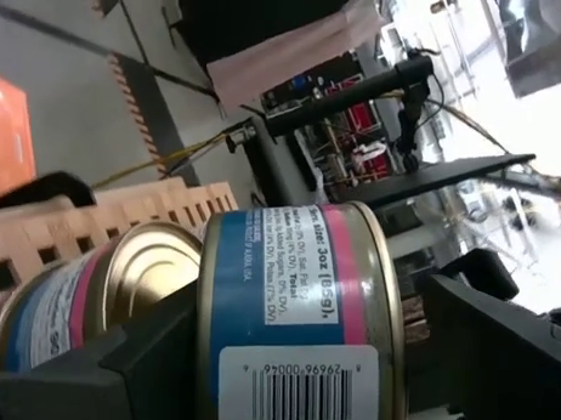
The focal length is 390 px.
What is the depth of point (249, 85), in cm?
363.3
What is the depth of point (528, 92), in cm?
336.0
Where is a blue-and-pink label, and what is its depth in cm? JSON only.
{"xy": [296, 316], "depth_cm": 8.0}
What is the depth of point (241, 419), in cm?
7.6
